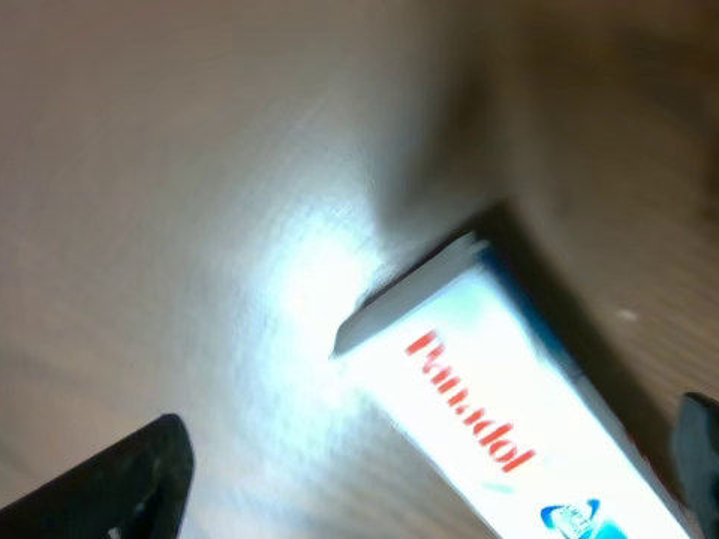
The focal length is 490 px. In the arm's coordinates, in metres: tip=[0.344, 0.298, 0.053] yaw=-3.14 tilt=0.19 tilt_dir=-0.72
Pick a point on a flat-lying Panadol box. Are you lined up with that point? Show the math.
Flat-lying Panadol box: at (451, 352)
Going straight down, the gripper lands at: (440, 352)
Gap right in the image ≈ 0.003 m
Gap up in the image ≈ 0.000 m
Image right, in the arm's axes = (cos(yaw), sin(yaw)) = (cos(-3.14), sin(-3.14)) = (-1.000, -0.002)
Image up, in the arm's axes = (-sin(yaw), cos(yaw)) = (0.002, -1.000)
Move = gap right × image right + gap up × image up = 0.003 × (-1.000, -0.002) + 0.000 × (0.002, -1.000) = (-0.003, 0.000) m
Goal = tip + move = (0.344, 0.298) + (-0.003, 0.000) = (0.341, 0.298) m
Distance to move = √((-0.003)² + 0.000²) = 0.003 m
Lined up (within 0.02 m)? 0.003 < 0.02, so yes
